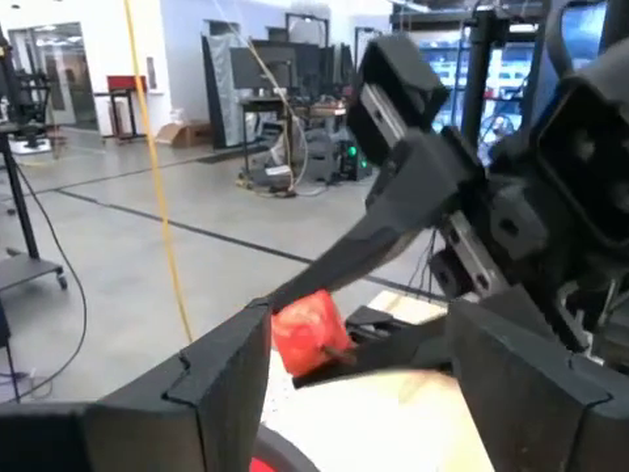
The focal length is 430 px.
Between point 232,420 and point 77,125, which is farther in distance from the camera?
point 77,125

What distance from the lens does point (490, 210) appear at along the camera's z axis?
15.1cm

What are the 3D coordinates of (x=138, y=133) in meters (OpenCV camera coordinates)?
(-2.726, -1.589, 6.568)

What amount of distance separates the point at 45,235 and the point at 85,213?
24.46 inches

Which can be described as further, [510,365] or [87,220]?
[87,220]

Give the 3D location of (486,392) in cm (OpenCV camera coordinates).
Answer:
(3.5, 3.2, 8.5)

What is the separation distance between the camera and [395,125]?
0.178 m

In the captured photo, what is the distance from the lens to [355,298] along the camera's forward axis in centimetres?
251.4

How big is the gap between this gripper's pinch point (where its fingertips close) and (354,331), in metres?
0.576

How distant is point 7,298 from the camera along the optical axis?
98.50 inches

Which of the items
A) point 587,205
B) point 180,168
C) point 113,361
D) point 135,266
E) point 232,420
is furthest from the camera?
point 180,168

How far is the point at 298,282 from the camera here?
14.2cm

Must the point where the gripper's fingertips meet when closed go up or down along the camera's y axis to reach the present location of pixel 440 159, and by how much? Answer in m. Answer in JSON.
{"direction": "up", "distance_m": 0.047}

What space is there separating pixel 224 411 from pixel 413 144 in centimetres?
11.1

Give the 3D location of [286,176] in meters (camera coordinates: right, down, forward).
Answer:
(-0.316, -0.665, 4.759)

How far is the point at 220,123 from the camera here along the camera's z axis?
5.717 meters

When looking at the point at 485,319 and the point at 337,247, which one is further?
the point at 337,247

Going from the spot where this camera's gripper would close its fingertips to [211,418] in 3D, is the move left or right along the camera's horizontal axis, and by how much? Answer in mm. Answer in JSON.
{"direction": "left", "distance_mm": 27}

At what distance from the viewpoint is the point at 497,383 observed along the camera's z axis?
0.265ft

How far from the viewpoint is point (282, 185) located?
471.3 cm

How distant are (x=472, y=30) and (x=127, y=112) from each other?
6503mm

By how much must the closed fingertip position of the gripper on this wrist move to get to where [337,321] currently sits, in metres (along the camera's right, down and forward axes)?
(-0.004, 0.007, 0.026)

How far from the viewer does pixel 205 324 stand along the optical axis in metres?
2.254

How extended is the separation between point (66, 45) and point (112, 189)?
2732 millimetres

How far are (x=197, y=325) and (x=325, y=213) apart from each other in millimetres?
1981

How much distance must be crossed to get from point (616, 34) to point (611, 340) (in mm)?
435

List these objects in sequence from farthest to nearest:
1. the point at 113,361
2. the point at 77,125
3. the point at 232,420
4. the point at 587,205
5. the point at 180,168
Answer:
1. the point at 77,125
2. the point at 180,168
3. the point at 113,361
4. the point at 587,205
5. the point at 232,420
